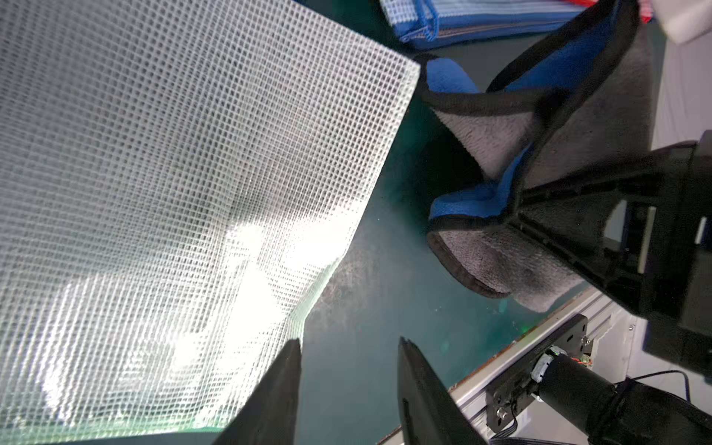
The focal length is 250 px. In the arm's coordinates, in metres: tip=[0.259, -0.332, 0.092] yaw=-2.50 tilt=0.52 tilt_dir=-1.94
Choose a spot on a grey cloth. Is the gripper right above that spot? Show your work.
Grey cloth: pixel (578, 127)
Going straight down, the gripper lands at: (302, 277)
Offset right in the image: about 0.087 m
Offset up in the image: about 0.082 m
Image right, in the arm's axes = (cos(yaw), sin(yaw)) = (cos(-2.50), sin(-2.50)) = (-0.801, -0.598)
Image up, in the arm's axes = (-sin(yaw), cos(yaw)) = (0.598, -0.801)
Move = offset right * image right + offset up * image up = 0.087 * (-0.801, -0.598) + 0.082 * (0.598, -0.801) = (-0.021, -0.118) m
Target = tip + move = (0.259, -0.332) + (-0.021, -0.118) = (0.238, -0.450) m
Distance to move = sqrt((-0.021)^2 + (-0.118)^2) = 0.120 m
Lined up (within 0.02 m)? 0.120 >= 0.02, so no
